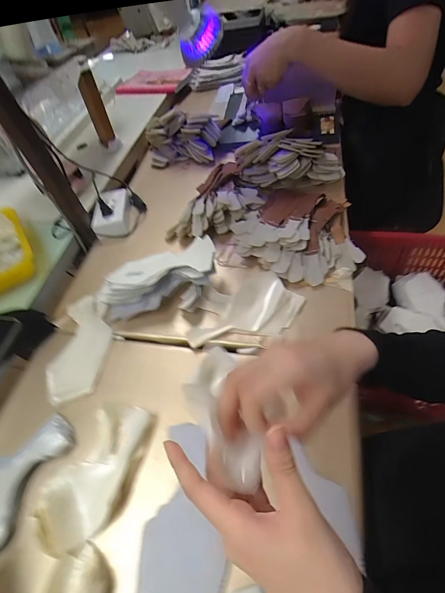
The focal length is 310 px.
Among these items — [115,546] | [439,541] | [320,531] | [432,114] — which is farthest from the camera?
[432,114]

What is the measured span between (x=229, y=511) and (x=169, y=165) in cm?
81.3

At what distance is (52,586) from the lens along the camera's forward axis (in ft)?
1.096

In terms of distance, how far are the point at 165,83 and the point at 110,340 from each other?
100.2 centimetres

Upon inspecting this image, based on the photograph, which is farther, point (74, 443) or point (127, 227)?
point (127, 227)

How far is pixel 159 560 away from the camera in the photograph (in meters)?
0.350

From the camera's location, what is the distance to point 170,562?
1.143ft

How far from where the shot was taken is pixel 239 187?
2.246 ft

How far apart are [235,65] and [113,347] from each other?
1.130m

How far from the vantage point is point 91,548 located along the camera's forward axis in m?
0.365

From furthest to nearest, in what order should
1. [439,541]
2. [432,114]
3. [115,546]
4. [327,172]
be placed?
[432,114], [327,172], [439,541], [115,546]

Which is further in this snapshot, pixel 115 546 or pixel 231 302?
pixel 231 302

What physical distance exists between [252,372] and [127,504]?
0.935 feet

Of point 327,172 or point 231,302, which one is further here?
point 327,172

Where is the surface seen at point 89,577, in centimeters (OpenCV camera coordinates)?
(-14.4, 30.3, 33.9)

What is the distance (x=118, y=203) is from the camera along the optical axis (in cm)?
70.7

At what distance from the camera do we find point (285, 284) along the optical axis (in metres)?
0.536

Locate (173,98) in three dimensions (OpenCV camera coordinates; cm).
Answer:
(-17.2, -70.2, 111.5)

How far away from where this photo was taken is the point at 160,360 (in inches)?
20.12

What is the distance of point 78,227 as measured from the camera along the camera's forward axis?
0.668 metres

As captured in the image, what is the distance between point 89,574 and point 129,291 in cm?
35.6

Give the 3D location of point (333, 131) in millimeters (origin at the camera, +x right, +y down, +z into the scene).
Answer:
(270, -401, 765)

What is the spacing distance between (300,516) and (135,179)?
2.646 feet
